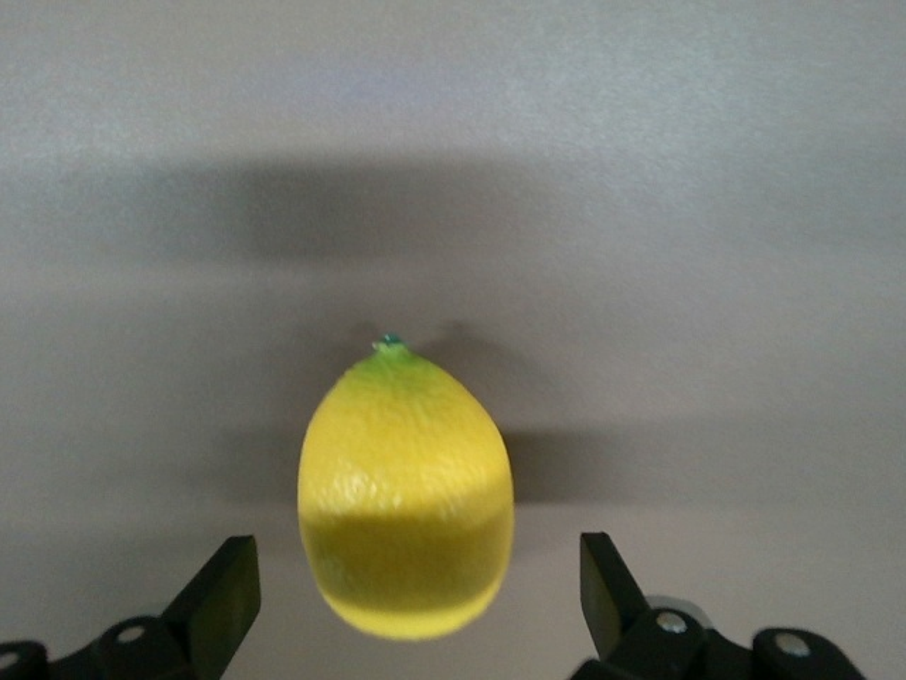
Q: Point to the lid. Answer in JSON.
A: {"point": null}
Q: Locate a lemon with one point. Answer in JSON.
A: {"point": [406, 496]}
